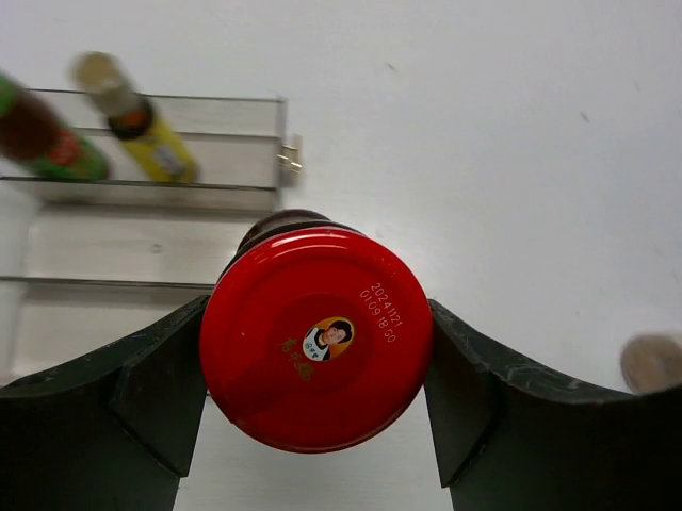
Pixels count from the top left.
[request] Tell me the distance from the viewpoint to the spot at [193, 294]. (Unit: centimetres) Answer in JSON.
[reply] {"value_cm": 36.8}
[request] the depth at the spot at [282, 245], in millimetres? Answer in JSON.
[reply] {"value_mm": 105}
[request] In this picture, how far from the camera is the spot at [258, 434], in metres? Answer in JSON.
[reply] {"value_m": 0.109}
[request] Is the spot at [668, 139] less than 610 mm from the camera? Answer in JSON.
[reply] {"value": true}
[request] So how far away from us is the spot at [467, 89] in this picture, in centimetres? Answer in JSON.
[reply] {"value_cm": 42.1}
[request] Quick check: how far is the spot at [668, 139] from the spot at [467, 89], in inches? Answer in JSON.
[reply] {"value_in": 8.4}
